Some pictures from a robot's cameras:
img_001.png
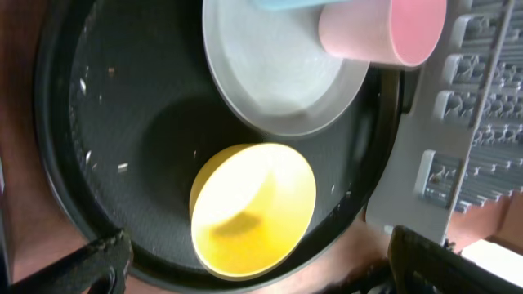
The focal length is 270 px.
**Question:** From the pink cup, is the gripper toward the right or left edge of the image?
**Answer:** left

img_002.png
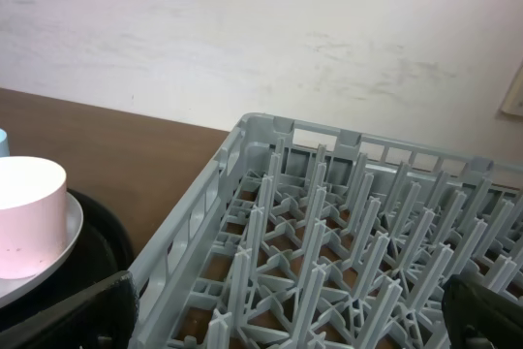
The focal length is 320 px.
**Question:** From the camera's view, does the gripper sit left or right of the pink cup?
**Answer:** right

